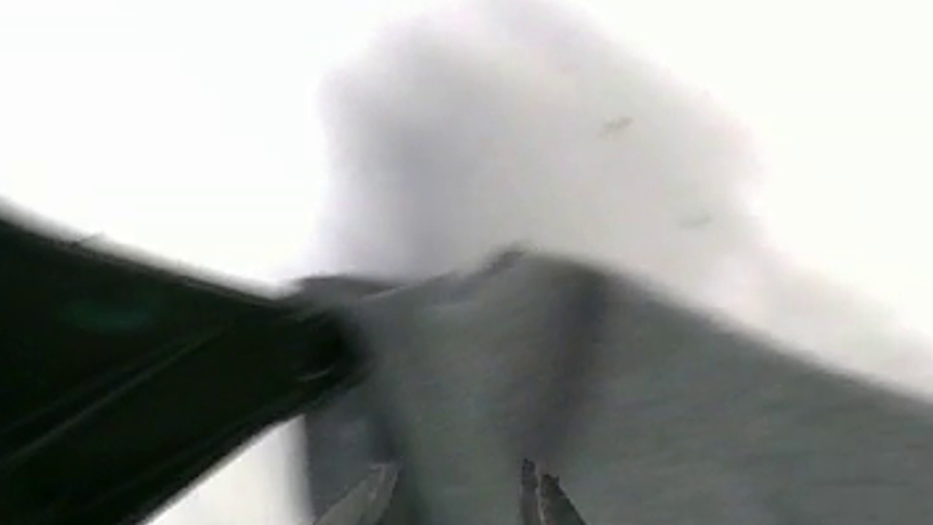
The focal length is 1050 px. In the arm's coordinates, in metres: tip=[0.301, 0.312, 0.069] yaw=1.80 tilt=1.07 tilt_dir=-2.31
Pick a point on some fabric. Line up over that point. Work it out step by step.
Fabric: at (836, 523)
Going straight down, the gripper lands at: (692, 453)
Gap right in the image ~ 0.028 m
Gap up in the image ~ -0.009 m
Image right, in the arm's axes = (cos(yaw), sin(yaw)) = (cos(1.80), sin(1.80)) = (-0.227, 0.974)
Image up, in the arm's axes = (-sin(yaw), cos(yaw)) = (-0.974, -0.227)
Move = gap right * image right + gap up * image up = 0.028 * (-0.227, 0.974) + (-0.009) * (-0.974, -0.227) = (0.002, 0.029) m
New position = tip + move = (0.301, 0.312) + (0.002, 0.029) = (0.303, 0.341) m
Distance to move = sqrt(0.002**2 + 0.029**2) = 0.029 m
Already lined up (within 0.02 m)? 0.029 >= 0.02, so no
